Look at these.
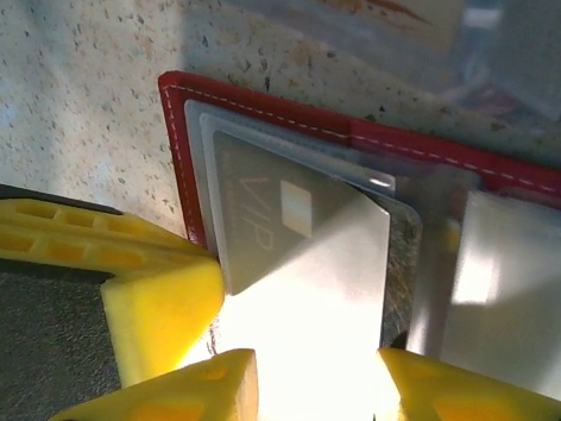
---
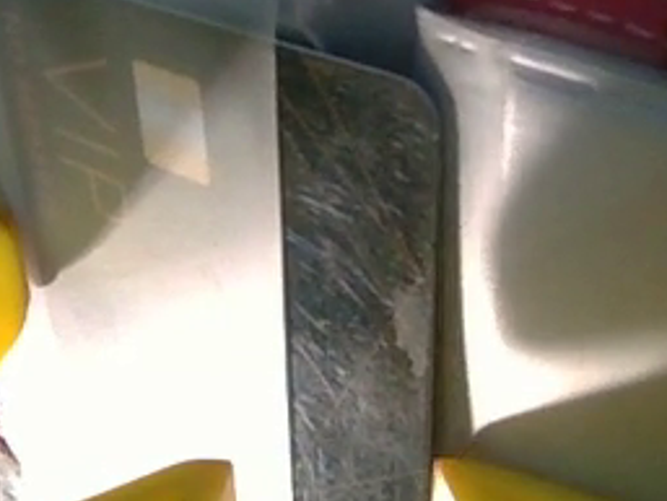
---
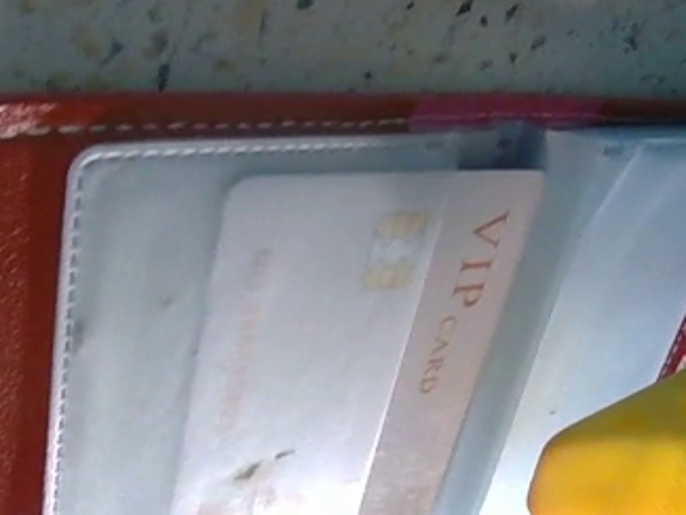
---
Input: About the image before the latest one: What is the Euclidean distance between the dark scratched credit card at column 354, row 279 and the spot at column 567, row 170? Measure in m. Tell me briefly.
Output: 0.023 meters or so.
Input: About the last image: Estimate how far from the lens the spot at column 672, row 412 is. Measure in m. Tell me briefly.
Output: Approximately 0.134 meters.
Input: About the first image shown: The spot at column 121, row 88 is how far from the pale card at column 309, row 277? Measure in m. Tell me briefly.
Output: About 0.085 meters, straight-line.
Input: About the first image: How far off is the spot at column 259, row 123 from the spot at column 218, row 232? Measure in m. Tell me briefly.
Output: About 0.037 meters, straight-line.
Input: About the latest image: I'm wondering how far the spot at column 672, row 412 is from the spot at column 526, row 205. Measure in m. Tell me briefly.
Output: Just about 0.042 meters.
